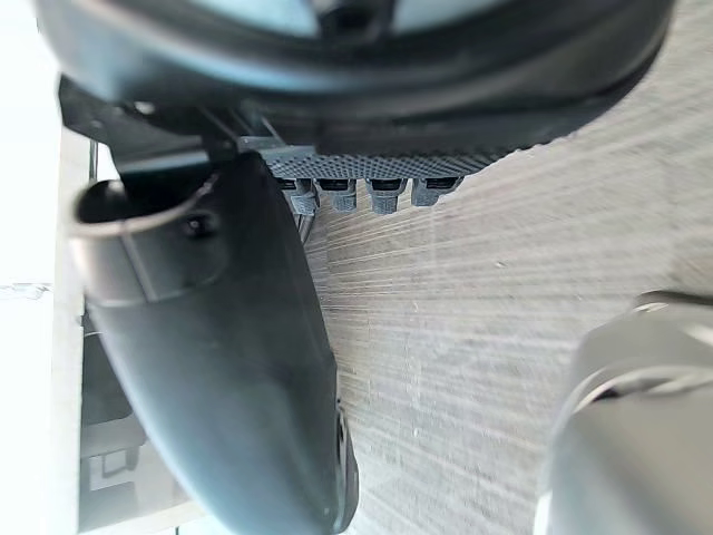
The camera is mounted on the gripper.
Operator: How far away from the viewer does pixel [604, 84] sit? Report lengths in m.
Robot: About 0.059 metres
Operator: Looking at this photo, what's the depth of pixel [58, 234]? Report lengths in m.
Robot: About 0.721 metres
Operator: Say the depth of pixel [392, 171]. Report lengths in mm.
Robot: About 97 millimetres
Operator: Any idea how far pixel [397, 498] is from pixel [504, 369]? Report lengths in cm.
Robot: About 51.8 centimetres
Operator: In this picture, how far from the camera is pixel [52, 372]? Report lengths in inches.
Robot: About 27.5 inches
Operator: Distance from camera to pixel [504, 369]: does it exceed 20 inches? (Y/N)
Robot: Y
